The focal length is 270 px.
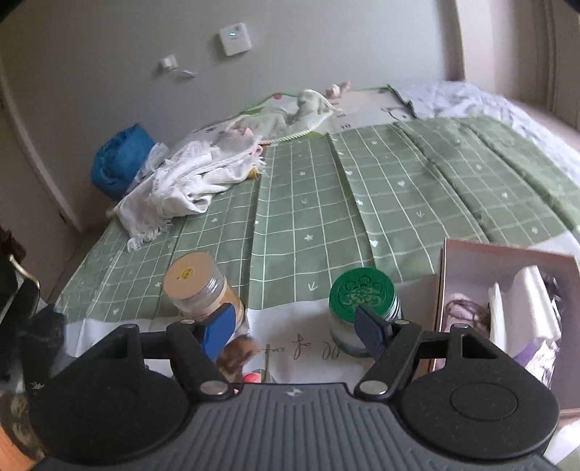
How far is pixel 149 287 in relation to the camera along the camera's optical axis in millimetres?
451

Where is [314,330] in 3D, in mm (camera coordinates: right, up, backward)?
(25, -106, -325)

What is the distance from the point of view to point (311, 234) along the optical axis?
44.7 cm

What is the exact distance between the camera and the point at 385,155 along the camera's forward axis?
22.45 inches

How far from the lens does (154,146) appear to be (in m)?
1.290

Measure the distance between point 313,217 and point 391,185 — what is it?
168 millimetres

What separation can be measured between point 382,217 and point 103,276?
603 mm

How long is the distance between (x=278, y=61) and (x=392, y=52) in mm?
595

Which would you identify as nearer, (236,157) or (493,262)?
(493,262)

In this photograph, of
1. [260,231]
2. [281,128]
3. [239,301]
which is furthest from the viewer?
[281,128]

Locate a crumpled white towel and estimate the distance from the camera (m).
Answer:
(185, 181), 0.528 m

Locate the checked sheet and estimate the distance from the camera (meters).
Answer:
(363, 203), 0.465 meters

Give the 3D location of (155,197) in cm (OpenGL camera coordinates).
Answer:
(-30.2, 10.3, -52.5)

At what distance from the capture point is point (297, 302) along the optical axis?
361 millimetres

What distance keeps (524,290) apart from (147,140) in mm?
1632

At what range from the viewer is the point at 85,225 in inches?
74.16

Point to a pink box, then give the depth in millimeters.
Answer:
[468,261], 279 millimeters

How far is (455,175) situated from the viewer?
0.451 m

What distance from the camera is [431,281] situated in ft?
1.059

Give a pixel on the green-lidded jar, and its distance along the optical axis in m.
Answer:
(361,287), 0.263 m

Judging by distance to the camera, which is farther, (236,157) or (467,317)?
(236,157)
